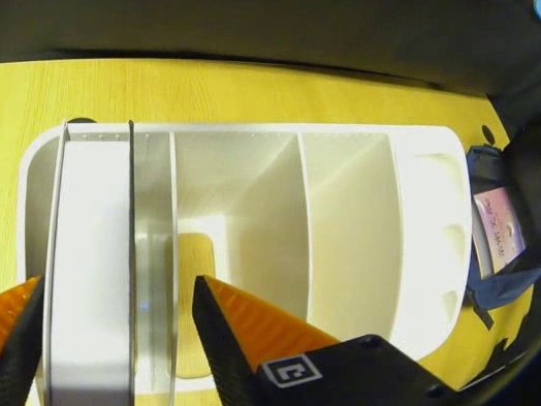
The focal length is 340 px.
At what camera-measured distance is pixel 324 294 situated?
1.104 feet

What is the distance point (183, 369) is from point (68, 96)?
387 mm

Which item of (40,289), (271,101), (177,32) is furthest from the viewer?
(271,101)

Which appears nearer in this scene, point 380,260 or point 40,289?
point 40,289

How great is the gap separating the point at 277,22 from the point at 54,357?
1.299 ft

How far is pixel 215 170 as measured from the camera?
0.239 metres

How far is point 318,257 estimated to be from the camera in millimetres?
354

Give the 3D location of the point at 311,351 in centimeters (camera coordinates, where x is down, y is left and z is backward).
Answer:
(5.1, -1.8, -9.4)

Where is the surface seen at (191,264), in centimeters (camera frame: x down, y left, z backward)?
(7.2, 7.6, -32.7)

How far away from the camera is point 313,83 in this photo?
1.632 ft

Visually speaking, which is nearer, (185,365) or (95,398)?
(95,398)

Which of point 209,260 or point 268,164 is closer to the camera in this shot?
point 268,164

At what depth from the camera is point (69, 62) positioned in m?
0.343

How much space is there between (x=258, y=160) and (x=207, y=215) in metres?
0.119

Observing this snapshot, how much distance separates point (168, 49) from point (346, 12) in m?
0.236

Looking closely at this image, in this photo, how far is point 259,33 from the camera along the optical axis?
1.165 feet

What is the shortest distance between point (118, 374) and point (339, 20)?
0.419m

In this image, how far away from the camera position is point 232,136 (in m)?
0.199

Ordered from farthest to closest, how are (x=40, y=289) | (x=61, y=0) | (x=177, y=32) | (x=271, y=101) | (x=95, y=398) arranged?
(x=271, y=101) → (x=177, y=32) → (x=61, y=0) → (x=40, y=289) → (x=95, y=398)

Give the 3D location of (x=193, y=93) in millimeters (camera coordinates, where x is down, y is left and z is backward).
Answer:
(-164, 96, -405)

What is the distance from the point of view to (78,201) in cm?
10.5

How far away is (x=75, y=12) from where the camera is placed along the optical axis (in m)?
0.248

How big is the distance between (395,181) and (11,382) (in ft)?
0.855
